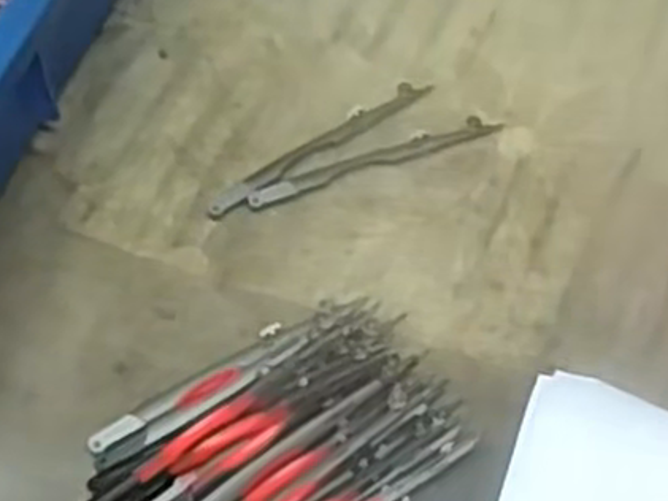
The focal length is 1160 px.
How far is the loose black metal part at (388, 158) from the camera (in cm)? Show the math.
Edges: (245, 203), (500, 122)
Real size ≈ 10.8 cm
Size in pixels = sqrt((500 - 245)^2 + (203 - 122)^2) = 268 px
Distance = focal length * real size / size in pixels = 1160 * 10.8 / 268 = 46.7 cm
